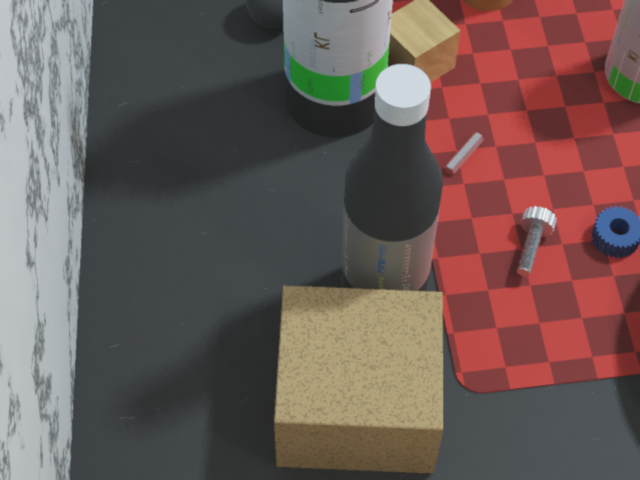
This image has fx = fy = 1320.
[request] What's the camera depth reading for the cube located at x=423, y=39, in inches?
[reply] ~38.7 inches
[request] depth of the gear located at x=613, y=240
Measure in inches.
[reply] ~36.4 inches
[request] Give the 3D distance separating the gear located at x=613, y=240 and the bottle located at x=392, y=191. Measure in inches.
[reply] ~8.8 inches
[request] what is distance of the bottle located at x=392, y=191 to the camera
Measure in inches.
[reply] ~30.5 inches
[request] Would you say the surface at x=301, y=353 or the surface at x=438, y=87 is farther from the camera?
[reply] The surface at x=438, y=87
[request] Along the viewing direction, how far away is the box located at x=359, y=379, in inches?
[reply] ~31.8 inches
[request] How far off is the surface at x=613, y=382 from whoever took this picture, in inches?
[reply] ~34.9 inches
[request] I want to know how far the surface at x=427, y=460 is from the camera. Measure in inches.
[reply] ~32.8 inches
